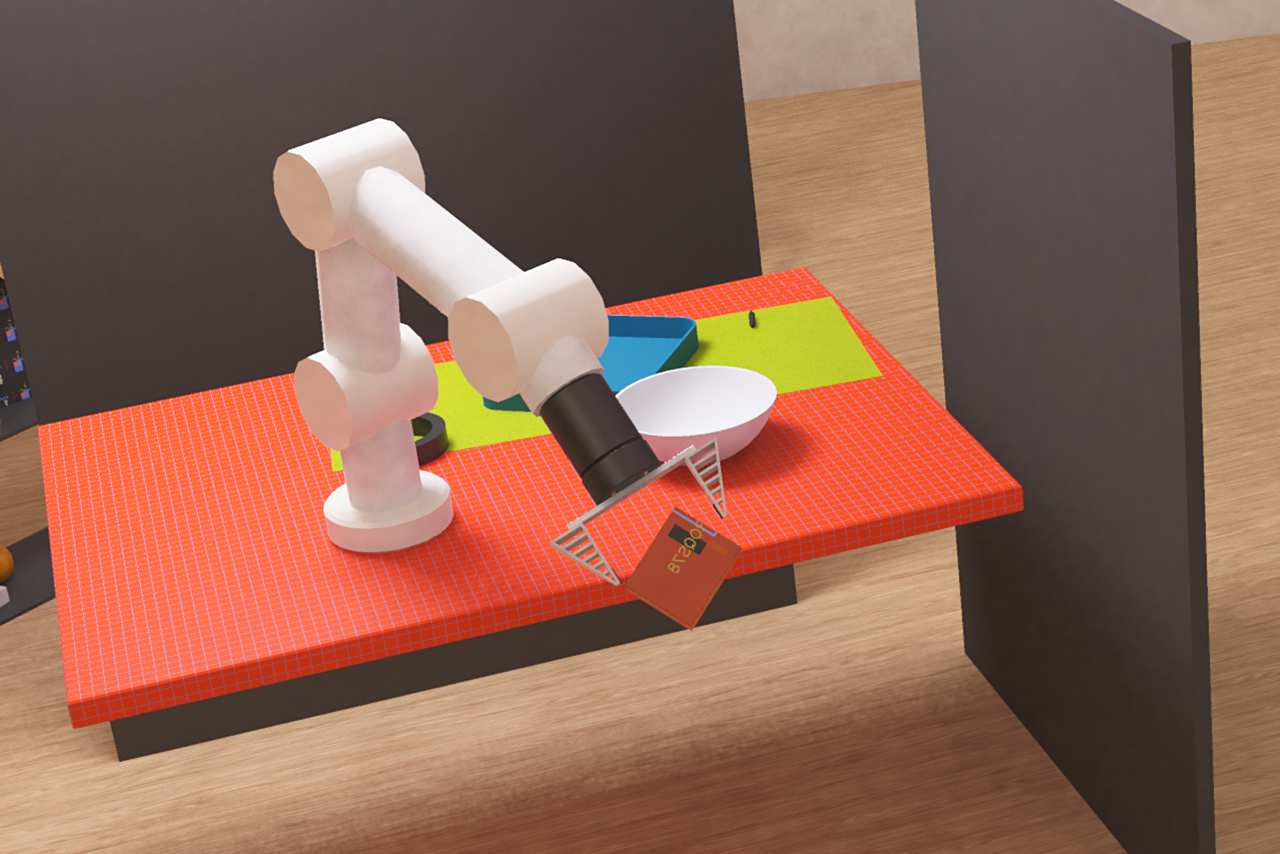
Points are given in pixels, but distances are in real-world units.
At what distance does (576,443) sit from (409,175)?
35.2 cm

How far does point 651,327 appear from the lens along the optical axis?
117.78 inches

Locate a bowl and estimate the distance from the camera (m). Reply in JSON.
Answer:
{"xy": [699, 409], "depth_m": 2.754}

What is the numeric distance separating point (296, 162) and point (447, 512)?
16.27 inches

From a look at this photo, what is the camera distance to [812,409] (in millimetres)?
2764

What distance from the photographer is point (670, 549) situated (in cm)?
223.9

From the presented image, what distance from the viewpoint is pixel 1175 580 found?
2657 millimetres

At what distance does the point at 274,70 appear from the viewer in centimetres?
315.1

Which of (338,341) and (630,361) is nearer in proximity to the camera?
(338,341)

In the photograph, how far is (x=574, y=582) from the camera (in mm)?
2460

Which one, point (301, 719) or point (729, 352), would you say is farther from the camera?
point (301, 719)

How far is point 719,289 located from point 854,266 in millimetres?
1729

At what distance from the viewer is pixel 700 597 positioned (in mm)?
2229

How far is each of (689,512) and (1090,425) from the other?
0.513m

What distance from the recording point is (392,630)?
7.936 ft

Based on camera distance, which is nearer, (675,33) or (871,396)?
(871,396)

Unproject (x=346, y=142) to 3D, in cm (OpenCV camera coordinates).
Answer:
(-28.0, -27.1, 241.2)

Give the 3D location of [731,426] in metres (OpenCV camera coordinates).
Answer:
(0.094, -0.001, 2.607)
